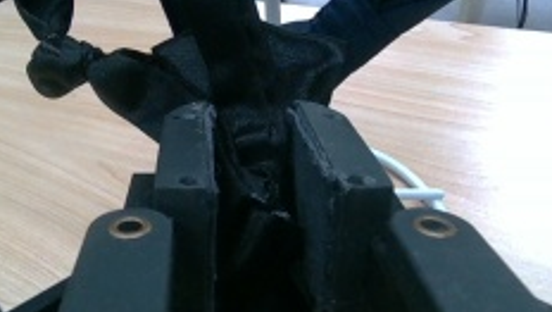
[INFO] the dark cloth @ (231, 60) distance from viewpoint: 11 cm
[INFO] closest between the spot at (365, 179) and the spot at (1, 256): the spot at (365, 179)
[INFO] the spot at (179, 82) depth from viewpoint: 12 cm
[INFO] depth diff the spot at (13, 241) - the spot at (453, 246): 19 cm
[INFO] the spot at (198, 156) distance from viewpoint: 8 cm
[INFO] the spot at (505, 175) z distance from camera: 29 cm
